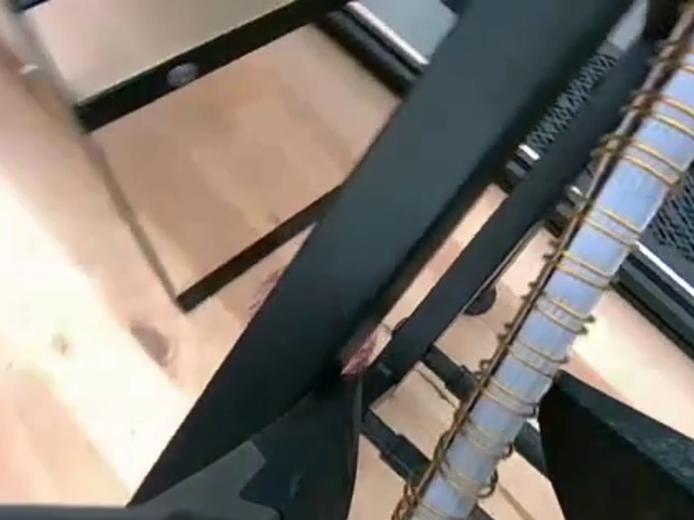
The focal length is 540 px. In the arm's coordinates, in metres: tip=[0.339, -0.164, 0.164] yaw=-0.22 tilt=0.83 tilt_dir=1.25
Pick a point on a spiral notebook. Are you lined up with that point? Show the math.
Spiral notebook: pixel (560, 314)
Spot straight below the gripper: (382, 493)
Gap right in the picture ≈ 0.011 m
Gap up in the picture ≈ 0.002 m
Picture right, in the arm's axes = (cos(yaw), sin(yaw)) = (cos(-0.22), sin(-0.22)) = (0.976, -0.218)
Picture up, in the arm's axes = (-sin(yaw), cos(yaw)) = (0.218, 0.976)
Move = gap right × picture right + gap up × picture up = 0.011 × (0.976, -0.218) + 0.002 × (0.218, 0.976) = (0.011, 0.000) m
Goal = tip + move = (0.339, -0.164) + (0.011, 0.000) = (0.350, -0.164) m
Length of the move = √(0.011² + 0.000²) = 0.011 m
Lined up (within 0.02 m)? 0.011 < 0.02, so yes
